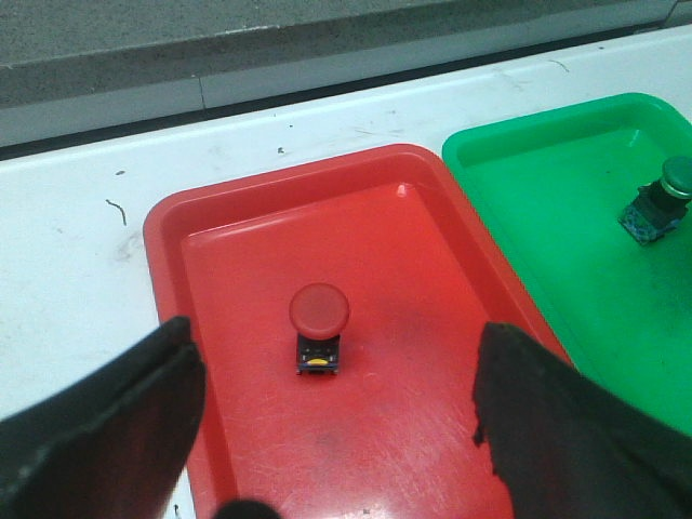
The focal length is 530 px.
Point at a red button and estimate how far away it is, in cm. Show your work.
Position in the image: (318, 310)
Edge pixels: (290, 311), (348, 311)
Apparent size = 348 - 290 = 58 px
Actual size ~ 3.6 cm
Distance from the camera = focal length * actual size / apparent size = 530 * 3.6 / 58 = 32.9 cm
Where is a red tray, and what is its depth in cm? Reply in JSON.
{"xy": [369, 440], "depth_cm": 35.6}
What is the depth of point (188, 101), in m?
0.51
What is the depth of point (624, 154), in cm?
53.8
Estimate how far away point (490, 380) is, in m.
0.10
